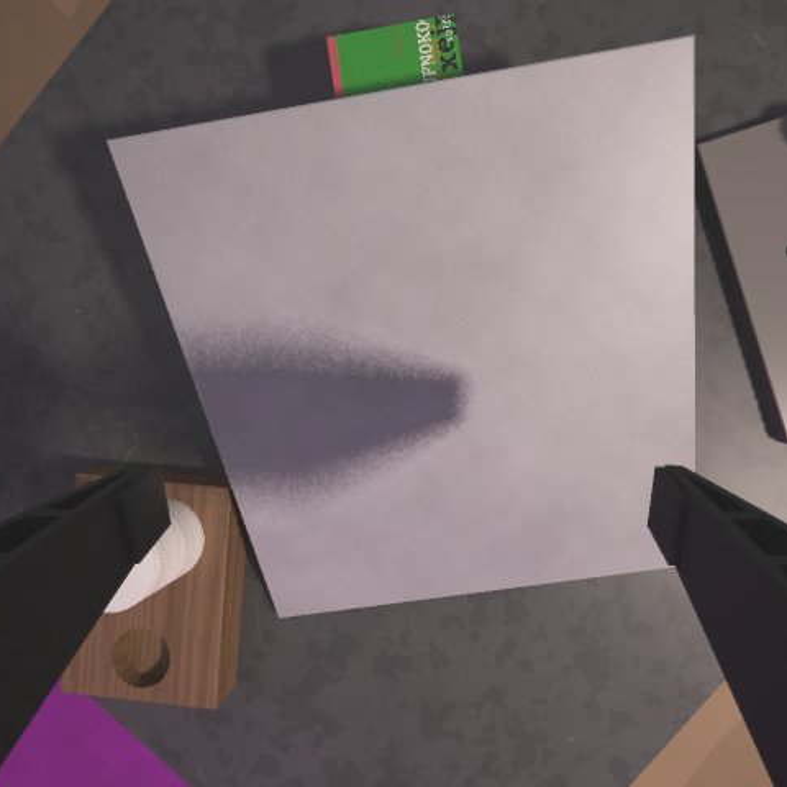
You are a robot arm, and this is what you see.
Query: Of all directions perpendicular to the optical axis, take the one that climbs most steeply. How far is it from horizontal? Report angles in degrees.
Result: 9 degrees
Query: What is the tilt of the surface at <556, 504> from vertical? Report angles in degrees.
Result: 67 degrees
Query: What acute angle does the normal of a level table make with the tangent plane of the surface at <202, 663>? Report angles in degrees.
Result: 90 degrees
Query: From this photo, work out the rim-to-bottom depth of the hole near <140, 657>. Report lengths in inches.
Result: 0.3 inches
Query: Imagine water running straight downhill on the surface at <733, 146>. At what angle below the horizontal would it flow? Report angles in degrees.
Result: 0 degrees
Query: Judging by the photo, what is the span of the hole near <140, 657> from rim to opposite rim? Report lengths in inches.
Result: 0.9 inches
